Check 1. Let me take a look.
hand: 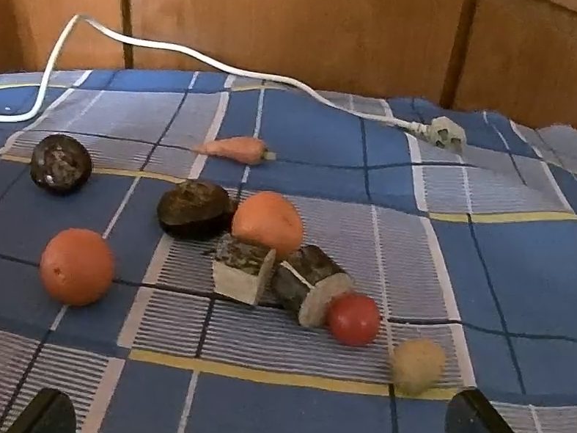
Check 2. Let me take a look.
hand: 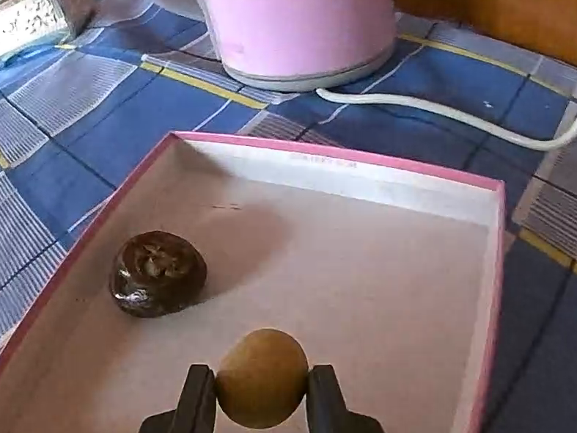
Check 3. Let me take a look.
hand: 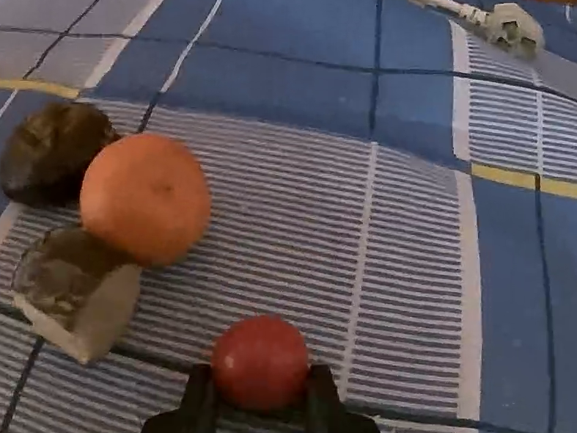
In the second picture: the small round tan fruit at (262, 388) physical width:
2.8cm
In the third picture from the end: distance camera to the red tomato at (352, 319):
20.9cm
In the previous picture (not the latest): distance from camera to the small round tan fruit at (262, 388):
11.4cm
